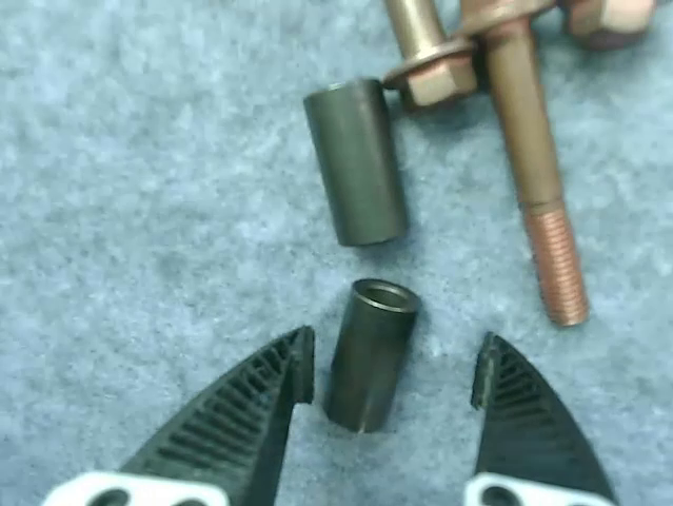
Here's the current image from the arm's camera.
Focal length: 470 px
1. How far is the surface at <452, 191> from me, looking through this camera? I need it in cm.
Approx. 10.8 cm
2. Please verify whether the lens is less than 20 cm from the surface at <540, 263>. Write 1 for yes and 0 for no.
1
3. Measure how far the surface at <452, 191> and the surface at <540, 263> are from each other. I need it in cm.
Approx. 2.5 cm
